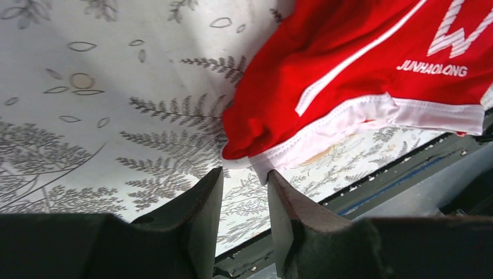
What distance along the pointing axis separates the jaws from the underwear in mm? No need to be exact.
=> 38
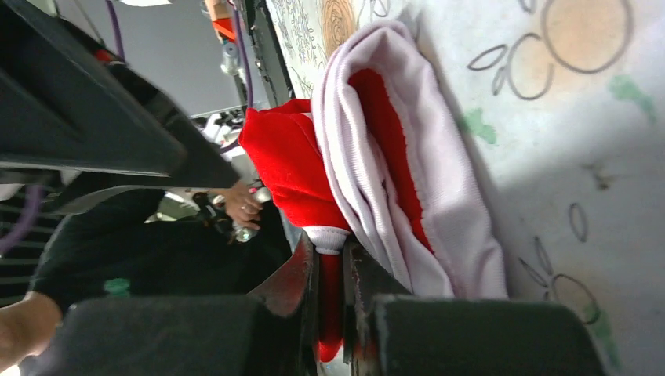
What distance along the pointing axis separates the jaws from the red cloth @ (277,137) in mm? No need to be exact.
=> 13
